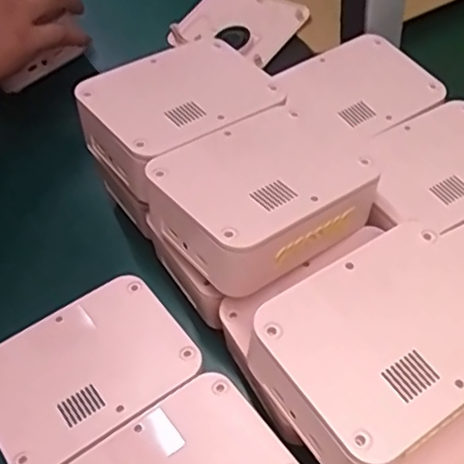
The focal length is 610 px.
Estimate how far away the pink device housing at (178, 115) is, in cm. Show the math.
Edge pixels: (93, 154), (237, 51)
Physical span: about 12.9 cm
Span in the image = sqrt((237 - 93)^2 + (154 - 51)^2) = 177 px
Depth = focal length * physical span / span in the image = 610 * 12.9 / 177 = 44.5 cm
